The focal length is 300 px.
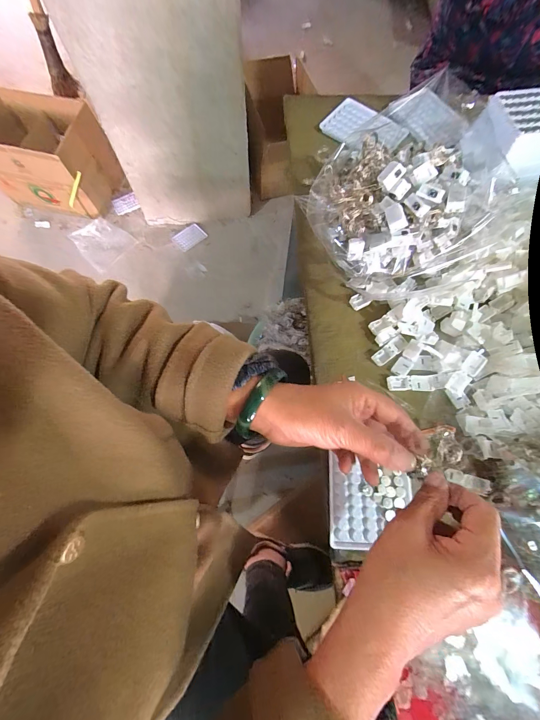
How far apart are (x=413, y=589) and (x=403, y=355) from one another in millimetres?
265

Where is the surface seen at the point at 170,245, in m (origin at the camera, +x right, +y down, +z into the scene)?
(-0.416, -0.479, 1.265)

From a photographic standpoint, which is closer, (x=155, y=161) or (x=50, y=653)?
(x=50, y=653)

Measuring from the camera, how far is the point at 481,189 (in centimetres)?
33.3

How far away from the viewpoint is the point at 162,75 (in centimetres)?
74.8

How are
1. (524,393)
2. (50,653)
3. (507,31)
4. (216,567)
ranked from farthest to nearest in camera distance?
(507,31) → (216,567) → (524,393) → (50,653)

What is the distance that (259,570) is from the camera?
645 millimetres

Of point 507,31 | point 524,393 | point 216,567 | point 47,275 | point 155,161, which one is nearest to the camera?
point 47,275

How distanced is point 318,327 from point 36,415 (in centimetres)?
32.0

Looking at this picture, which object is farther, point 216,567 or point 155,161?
point 155,161

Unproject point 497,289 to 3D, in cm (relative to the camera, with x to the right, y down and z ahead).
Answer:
(30.2, -9.3, 40.0)

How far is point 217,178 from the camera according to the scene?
3.653 ft

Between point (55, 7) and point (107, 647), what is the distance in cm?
111.0

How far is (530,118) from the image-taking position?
1.339 ft

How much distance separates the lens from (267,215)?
1299 mm

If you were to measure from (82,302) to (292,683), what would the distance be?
31.8 centimetres

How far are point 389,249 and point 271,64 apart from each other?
1376mm

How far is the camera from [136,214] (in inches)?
50.33

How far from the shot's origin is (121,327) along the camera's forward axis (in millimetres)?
273

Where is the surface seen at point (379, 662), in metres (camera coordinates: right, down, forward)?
(0.066, 0.182, 0.182)

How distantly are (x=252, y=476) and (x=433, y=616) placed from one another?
0.879 meters

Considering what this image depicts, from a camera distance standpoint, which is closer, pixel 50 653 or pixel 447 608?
pixel 50 653

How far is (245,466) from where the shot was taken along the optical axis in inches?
40.69
